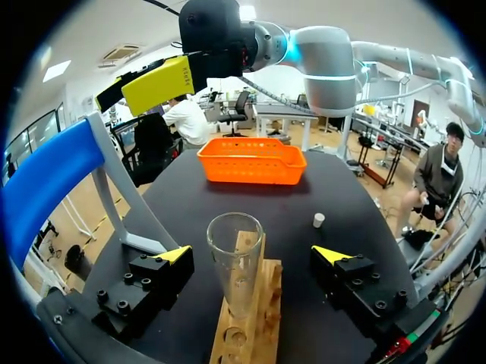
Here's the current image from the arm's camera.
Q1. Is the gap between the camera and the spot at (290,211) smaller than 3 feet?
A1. Yes.

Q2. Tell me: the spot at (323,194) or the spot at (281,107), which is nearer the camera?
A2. The spot at (323,194).

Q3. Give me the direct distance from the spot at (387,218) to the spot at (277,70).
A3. Approx. 15.8 feet.

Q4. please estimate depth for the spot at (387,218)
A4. Approx. 4.2 feet.

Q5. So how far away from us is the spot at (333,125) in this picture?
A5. Approx. 12.7 feet.

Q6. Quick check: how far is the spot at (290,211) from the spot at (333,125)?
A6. Approx. 14.9 feet.

